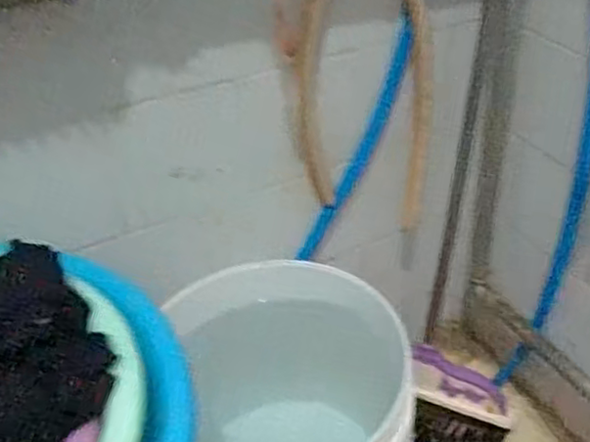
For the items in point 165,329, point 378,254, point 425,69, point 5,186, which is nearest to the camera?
point 165,329

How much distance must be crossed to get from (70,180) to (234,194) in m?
0.171

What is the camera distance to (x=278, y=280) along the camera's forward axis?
0.840 m

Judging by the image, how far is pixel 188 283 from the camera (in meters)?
0.765

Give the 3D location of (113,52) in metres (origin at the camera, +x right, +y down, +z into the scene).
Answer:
(-0.174, -0.164, 0.648)

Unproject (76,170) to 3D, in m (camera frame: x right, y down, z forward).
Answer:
(-0.217, -0.051, 0.682)

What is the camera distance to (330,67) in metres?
0.755

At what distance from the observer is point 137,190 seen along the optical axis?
2.354 feet

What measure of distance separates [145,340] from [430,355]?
1.797ft

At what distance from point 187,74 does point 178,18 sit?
0.059 metres

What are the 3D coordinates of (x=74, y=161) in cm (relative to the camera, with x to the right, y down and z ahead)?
(-21.8, -6.0, 67.8)

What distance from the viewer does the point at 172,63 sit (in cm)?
67.7

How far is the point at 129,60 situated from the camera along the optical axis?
2.161 ft

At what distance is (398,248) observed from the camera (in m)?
0.980

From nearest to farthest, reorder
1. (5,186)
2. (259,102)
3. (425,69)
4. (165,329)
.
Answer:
(165,329) < (5,186) < (259,102) < (425,69)

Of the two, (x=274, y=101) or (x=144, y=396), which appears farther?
(x=274, y=101)

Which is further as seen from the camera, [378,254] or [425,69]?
[378,254]

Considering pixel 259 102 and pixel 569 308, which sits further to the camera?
pixel 569 308

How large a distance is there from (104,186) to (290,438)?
44.4cm

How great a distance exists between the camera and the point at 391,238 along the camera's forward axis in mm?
968

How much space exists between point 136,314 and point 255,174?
265 millimetres

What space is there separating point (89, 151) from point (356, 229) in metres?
0.401

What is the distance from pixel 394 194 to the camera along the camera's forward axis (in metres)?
0.919
